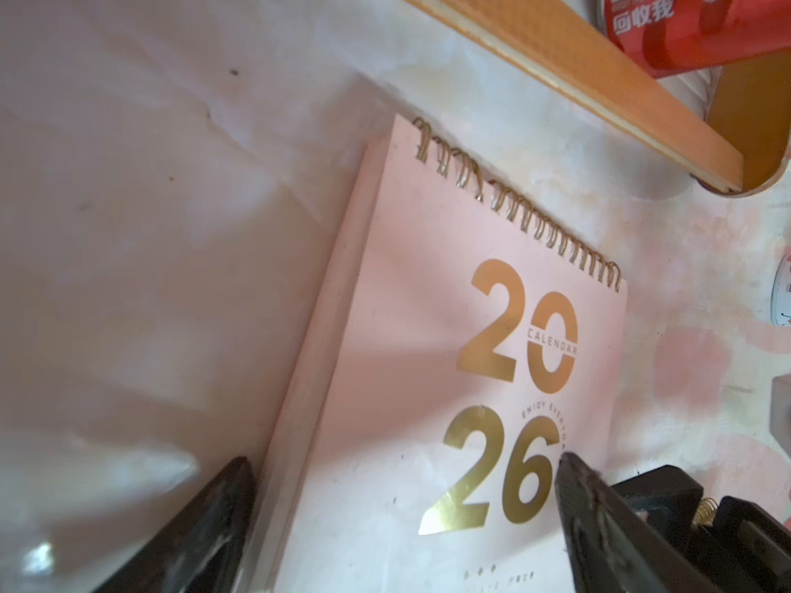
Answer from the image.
the red can separation from fingertips ... 17.1cm
